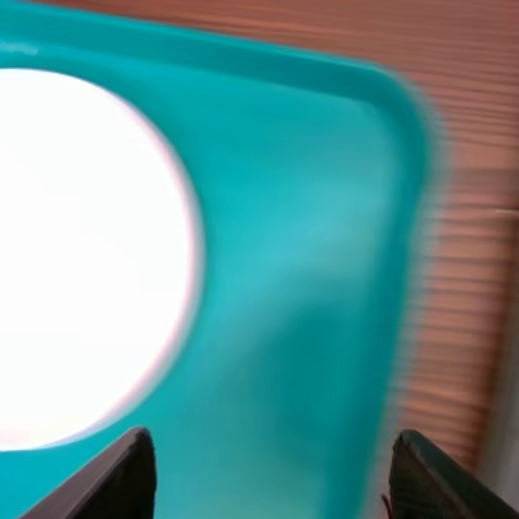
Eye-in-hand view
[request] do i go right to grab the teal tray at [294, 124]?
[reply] Yes
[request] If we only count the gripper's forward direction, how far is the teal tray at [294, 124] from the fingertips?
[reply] Close to 18.6 cm.
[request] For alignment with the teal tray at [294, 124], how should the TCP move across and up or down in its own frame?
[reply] Shift 1.1 cm to the right and 3.6 cm up.
